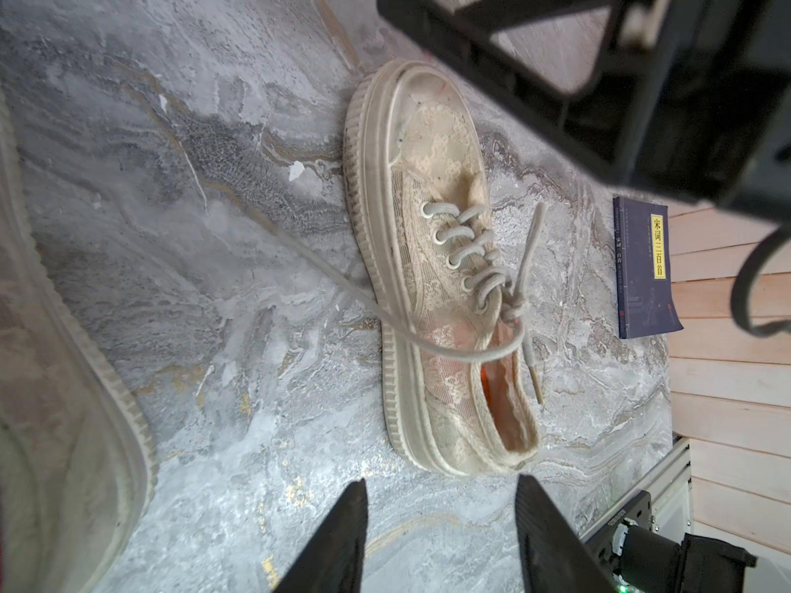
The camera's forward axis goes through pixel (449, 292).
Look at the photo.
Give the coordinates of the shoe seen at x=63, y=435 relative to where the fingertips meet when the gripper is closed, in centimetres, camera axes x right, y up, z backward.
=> (-14.0, 0.5, -2.7)
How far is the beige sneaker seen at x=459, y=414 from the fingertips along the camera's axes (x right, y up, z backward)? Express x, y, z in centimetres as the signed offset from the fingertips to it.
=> (0.9, -0.7, -8.9)
